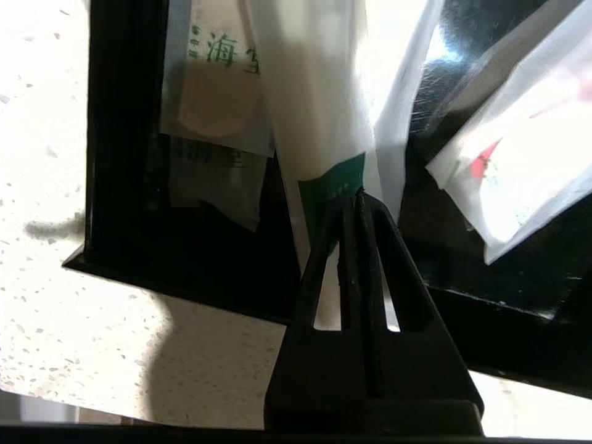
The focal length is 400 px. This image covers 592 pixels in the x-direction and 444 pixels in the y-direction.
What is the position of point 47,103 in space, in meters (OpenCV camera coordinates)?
(-0.098, -0.047, 0.166)

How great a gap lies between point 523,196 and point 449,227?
3.8 cm

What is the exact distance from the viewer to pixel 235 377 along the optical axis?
0.221 m

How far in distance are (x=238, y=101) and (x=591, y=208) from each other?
14.4cm

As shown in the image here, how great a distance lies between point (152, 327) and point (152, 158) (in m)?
0.095

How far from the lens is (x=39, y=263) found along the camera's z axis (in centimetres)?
19.9

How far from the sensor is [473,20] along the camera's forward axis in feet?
0.432

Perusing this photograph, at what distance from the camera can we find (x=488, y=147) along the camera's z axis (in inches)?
5.24

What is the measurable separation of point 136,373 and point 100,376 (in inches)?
0.84

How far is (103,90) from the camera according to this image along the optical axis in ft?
0.377

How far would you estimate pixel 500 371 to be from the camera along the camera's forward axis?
0.471ft

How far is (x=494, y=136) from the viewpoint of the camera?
0.428ft

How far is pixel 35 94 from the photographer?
0.165 meters

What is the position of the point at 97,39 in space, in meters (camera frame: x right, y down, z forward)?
(-0.051, -0.047, 0.107)

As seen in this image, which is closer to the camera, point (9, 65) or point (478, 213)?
point (478, 213)

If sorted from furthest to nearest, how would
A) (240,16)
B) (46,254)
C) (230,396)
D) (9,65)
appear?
(230,396) > (46,254) > (9,65) > (240,16)

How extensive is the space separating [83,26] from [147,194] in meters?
0.065

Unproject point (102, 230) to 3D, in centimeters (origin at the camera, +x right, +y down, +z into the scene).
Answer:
(-6.5, 0.3, 14.0)

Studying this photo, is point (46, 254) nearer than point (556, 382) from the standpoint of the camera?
No

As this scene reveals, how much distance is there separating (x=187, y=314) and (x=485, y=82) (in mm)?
169

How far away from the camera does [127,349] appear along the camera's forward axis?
21.9cm

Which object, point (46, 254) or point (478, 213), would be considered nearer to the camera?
point (478, 213)

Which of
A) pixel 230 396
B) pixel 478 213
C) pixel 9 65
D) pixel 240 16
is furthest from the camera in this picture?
pixel 230 396
